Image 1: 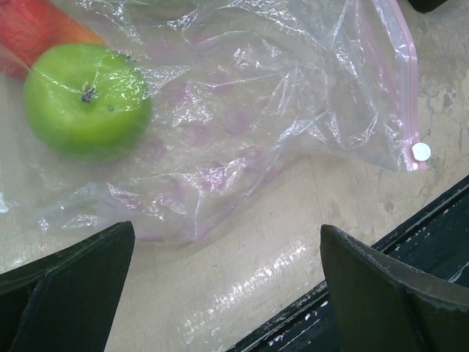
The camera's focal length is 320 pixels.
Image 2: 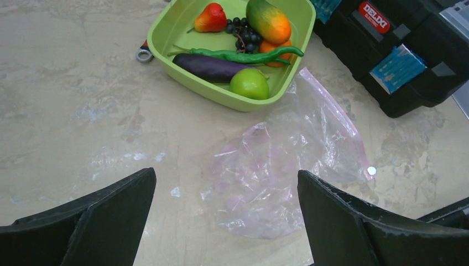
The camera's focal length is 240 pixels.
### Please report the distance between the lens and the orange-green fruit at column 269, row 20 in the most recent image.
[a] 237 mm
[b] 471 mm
b

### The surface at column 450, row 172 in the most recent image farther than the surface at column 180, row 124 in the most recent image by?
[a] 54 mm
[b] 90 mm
b

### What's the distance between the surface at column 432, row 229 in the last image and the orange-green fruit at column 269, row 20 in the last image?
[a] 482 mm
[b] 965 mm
a

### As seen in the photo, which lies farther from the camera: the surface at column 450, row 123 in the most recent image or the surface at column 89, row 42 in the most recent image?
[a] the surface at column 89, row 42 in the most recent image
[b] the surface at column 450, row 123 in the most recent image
b

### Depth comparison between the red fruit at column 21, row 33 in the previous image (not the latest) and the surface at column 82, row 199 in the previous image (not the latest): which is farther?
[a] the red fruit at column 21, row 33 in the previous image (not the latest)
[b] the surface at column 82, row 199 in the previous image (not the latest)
b

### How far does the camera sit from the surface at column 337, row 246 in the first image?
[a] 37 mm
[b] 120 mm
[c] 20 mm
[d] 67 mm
b

